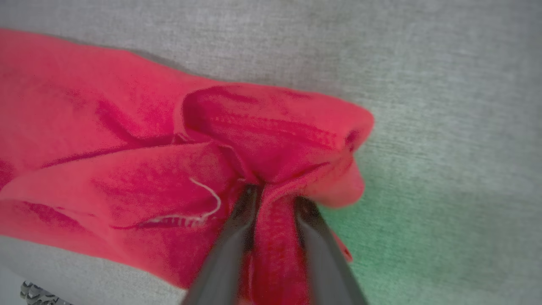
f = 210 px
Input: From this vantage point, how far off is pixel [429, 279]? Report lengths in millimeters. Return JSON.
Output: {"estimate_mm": 89}
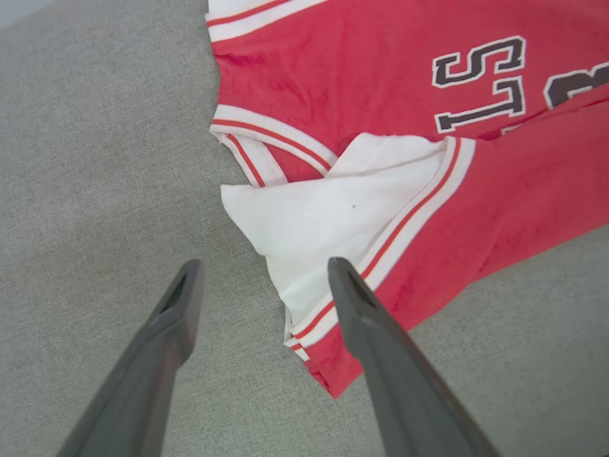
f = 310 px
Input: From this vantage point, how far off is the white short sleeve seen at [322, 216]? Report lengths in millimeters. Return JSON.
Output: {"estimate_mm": 200}
